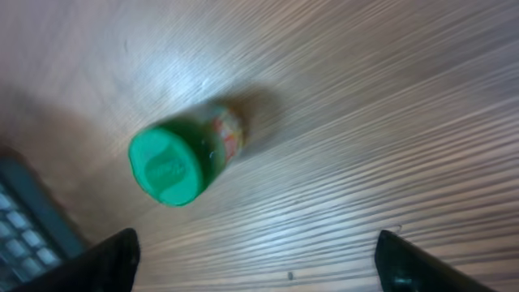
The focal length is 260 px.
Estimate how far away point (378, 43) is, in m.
0.185
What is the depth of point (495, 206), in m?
0.197
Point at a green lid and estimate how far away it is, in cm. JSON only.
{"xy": [163, 158], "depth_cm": 18.8}
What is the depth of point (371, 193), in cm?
22.9
